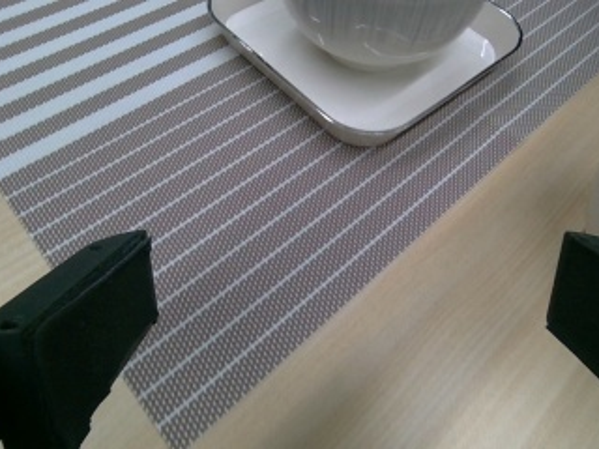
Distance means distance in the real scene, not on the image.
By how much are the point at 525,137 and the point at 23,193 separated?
0.261 metres

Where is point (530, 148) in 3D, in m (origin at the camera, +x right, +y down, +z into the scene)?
(0.129, -0.042, 0.220)

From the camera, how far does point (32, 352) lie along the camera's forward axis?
0.058 m

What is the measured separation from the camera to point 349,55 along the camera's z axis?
8.76 inches

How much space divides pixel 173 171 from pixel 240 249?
2.18 inches

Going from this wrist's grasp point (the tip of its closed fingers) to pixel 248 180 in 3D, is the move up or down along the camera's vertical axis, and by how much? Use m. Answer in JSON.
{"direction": "up", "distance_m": 0.029}

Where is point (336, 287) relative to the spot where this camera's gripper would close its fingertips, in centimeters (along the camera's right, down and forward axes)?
(0.2, 2.0, 6.5)

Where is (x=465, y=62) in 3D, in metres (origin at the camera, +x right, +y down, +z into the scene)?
(0.104, -0.101, 0.249)

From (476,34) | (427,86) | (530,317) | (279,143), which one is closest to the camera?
(530,317)

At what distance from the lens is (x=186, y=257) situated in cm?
18.2

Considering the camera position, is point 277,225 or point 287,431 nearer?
point 287,431

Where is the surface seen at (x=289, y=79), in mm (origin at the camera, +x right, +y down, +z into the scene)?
(-6, -84, 235)

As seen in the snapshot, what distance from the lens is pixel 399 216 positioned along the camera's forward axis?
19.6 cm

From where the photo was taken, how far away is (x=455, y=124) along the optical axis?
0.226 meters

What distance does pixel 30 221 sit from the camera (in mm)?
188

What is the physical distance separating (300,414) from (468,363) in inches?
2.82

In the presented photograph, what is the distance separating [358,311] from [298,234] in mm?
44

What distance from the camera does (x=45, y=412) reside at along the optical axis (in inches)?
2.36

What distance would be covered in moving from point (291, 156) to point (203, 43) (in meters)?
0.100

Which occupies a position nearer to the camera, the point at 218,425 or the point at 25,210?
the point at 218,425

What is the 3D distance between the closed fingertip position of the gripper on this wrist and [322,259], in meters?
0.071

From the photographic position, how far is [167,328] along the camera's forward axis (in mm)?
167

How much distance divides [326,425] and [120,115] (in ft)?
0.602

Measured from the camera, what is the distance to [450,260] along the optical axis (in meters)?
0.186

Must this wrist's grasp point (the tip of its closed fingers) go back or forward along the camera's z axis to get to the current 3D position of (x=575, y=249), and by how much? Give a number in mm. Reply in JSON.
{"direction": "back", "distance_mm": 32}

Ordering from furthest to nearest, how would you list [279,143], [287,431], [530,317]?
[279,143]
[530,317]
[287,431]

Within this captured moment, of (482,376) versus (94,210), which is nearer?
(482,376)
